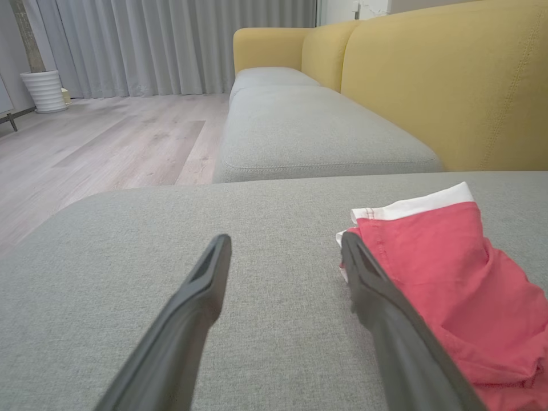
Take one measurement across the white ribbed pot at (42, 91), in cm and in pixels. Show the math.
Real size ≈ 27.3 cm
Edge pixels: (31, 94), (61, 87)
Size in the image = √((61 - 31)² + (94 - 87)²) = 31 px
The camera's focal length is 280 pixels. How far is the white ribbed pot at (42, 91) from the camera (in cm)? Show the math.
Depth = focal length × real size / size in the image = 280 × 27.3 / 31 = 246.6 cm
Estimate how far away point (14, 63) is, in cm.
243.6
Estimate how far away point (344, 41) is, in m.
1.476
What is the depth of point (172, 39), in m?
3.146
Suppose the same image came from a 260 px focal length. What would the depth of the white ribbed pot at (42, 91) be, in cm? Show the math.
Depth = focal length × real size / size in the image = 260 × 27.3 / 31 = 229.0 cm
